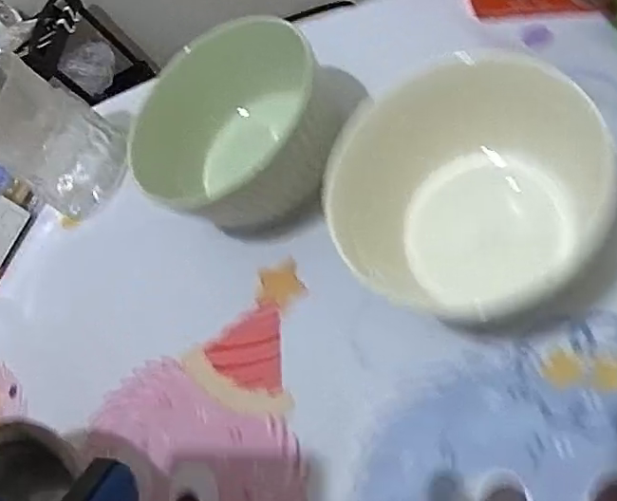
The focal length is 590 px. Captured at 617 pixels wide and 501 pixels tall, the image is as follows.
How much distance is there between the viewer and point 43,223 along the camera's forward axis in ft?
1.474

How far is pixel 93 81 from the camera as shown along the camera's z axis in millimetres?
1027

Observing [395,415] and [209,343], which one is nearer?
[395,415]

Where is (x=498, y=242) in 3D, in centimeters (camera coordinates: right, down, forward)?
(8.8, -0.5, 26.1)

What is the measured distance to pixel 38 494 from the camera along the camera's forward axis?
1.049 ft

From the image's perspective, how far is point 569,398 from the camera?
21.9cm

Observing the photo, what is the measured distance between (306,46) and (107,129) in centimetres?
19.6

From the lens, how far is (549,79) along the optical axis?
21.7cm

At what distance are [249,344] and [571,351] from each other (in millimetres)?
163

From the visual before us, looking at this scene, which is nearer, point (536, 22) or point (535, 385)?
point (535, 385)

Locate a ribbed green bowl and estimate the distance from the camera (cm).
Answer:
(229, 120), 36.5 cm

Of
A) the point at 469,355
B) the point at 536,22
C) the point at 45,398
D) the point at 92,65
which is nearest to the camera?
the point at 469,355

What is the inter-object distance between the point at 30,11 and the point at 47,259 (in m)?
0.906

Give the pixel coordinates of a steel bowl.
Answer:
(20, 467)

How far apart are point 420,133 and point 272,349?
0.131 m

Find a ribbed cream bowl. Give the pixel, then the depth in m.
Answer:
(471, 192), 0.278 m

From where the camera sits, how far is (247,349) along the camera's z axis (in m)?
0.305

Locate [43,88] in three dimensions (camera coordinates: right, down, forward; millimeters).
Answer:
(-183, -112, 361)

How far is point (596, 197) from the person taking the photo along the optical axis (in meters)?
0.210

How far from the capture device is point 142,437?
1.041 feet
